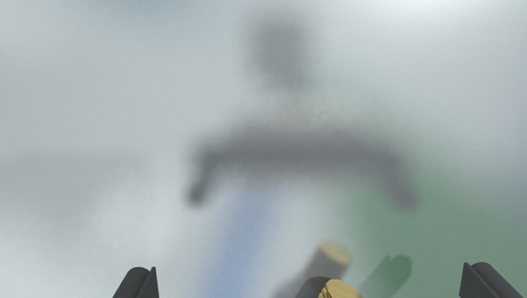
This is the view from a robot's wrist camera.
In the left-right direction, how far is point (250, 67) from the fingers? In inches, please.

0.6 in to the left

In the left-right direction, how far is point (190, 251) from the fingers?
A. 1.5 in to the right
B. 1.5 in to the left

B

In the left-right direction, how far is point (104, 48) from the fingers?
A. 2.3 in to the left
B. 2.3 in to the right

A

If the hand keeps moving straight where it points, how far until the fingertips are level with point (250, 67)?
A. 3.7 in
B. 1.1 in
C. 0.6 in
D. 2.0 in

B

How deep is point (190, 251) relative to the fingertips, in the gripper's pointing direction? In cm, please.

2.8 cm

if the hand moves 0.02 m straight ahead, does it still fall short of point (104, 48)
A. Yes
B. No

A

